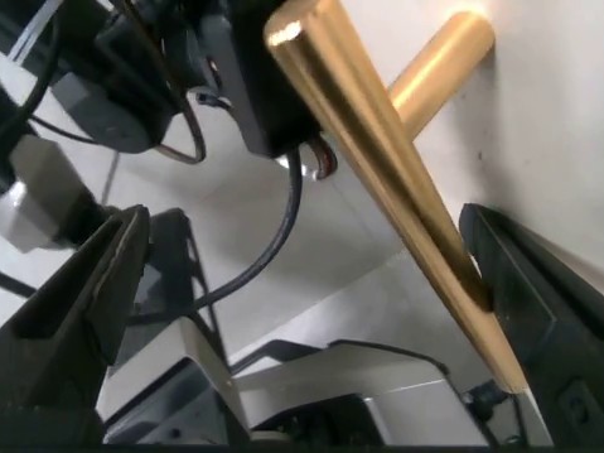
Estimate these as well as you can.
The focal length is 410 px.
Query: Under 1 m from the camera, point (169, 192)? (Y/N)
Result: Y.
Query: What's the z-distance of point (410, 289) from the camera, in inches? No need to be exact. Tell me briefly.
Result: Point (410, 289) lies at roughly 34 in from the camera.
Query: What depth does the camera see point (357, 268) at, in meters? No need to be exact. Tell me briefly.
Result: The distance between the lens and point (357, 268) is 0.92 m.
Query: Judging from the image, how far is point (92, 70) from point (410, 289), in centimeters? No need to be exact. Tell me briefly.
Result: The real-world distance between point (92, 70) and point (410, 289) is approximately 73 cm.
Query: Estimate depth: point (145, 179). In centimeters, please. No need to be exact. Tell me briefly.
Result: The range from the camera to point (145, 179) is 67 cm.
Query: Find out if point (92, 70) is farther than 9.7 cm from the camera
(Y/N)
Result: Y.
